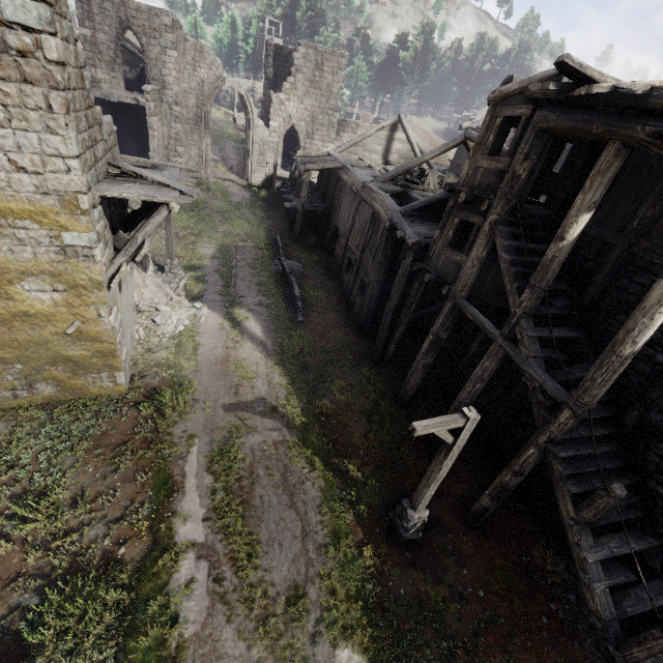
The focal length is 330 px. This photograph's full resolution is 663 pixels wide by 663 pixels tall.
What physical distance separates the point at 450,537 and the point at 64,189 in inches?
525

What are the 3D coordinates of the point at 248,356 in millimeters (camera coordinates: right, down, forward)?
(-3431, 1044, 13641)

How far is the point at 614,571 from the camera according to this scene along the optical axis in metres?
6.98

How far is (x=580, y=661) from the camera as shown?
7586mm

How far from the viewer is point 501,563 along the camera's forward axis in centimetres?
912

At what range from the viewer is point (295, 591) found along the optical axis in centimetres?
771

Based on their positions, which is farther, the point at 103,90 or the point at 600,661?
the point at 103,90

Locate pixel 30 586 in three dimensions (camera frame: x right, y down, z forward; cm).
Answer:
(-656, 556, 722)

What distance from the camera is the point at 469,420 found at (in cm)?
670

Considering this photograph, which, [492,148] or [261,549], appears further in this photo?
[492,148]

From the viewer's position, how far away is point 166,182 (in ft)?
32.7

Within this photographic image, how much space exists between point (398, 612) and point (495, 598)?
8.82 feet

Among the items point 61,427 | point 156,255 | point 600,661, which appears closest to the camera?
point 600,661

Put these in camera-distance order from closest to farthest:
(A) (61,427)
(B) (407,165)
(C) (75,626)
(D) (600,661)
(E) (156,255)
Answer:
1. (C) (75,626)
2. (D) (600,661)
3. (A) (61,427)
4. (B) (407,165)
5. (E) (156,255)

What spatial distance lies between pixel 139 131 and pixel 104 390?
2478 centimetres

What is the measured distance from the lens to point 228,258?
19547 millimetres

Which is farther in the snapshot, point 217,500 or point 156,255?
point 156,255

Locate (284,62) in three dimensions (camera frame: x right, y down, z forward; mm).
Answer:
(-4412, -25164, 31031)

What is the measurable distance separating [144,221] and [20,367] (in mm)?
5500

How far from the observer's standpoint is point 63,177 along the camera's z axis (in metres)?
7.45

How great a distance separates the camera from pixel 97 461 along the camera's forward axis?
9367mm

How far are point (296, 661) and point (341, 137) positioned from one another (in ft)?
118

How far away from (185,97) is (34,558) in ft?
99.9
